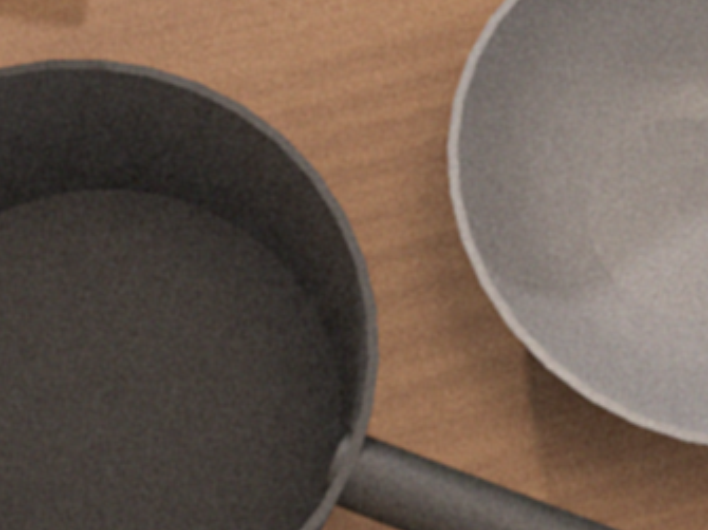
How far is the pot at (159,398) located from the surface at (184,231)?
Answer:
roughly 0.059 m
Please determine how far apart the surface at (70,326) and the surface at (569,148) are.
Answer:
roughly 0.185 m
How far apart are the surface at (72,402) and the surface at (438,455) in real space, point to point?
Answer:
roughly 0.123 m
